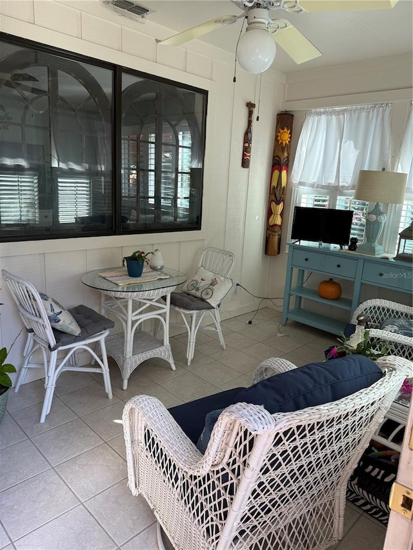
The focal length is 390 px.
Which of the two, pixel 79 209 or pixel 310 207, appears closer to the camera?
pixel 79 209

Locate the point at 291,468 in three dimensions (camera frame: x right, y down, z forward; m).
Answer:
(0.25, 0.57, 1.16)

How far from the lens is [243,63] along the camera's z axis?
1922 mm

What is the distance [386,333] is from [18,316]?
2360 millimetres

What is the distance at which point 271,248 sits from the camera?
4.46 meters

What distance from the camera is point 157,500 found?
156 cm

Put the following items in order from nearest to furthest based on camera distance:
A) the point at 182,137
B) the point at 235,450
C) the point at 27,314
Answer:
the point at 235,450, the point at 27,314, the point at 182,137

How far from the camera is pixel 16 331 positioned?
2.67m

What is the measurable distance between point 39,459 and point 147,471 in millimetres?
798

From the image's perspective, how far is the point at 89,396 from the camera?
2.62 m

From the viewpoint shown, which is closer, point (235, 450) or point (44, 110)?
point (235, 450)

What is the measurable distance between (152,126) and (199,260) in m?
1.28

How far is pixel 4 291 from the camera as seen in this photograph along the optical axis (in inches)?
101

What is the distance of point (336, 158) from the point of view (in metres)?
3.92

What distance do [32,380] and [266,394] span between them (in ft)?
7.36

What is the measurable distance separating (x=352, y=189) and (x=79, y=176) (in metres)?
2.54

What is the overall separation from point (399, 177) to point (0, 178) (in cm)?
295

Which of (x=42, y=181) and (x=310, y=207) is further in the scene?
(x=310, y=207)

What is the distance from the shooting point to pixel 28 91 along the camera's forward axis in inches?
97.5

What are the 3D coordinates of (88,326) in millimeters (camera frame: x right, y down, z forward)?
(-749, 328, 2494)

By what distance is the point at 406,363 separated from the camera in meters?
1.41

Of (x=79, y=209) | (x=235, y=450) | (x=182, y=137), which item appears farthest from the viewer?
(x=182, y=137)

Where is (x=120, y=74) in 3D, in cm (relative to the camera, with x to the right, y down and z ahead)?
(-63, -147, 288)
